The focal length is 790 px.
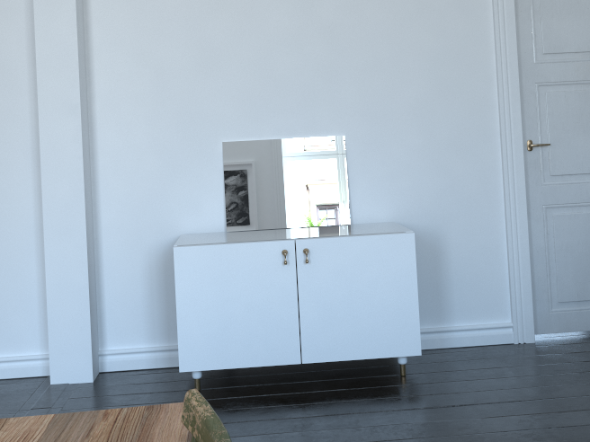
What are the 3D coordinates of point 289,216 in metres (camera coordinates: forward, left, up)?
(4.47, 0.03, 0.03)

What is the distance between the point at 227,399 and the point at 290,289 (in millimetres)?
597

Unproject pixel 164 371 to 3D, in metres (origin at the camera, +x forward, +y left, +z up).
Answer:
(4.47, 0.72, -0.82)

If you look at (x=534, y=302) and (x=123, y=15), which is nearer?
(x=123, y=15)

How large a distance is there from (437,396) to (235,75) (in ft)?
6.60

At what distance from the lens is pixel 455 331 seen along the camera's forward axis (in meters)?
4.62

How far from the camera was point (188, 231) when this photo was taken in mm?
4487

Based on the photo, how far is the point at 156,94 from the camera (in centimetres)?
440

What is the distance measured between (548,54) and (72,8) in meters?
2.73

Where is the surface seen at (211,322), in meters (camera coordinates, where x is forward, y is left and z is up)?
(3.98, 0.41, -0.49)

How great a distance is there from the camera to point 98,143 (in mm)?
4410

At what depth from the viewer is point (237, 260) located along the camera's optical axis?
3.96m

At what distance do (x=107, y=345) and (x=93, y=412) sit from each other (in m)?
3.05

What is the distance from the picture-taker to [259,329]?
4.00 m

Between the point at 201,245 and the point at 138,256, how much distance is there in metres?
0.69

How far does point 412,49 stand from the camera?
176 inches

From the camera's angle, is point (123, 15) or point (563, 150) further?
point (563, 150)

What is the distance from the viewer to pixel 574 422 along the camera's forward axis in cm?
339

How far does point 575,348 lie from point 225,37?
2.60 m

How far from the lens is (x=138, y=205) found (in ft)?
14.6

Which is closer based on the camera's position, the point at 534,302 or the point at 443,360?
the point at 443,360
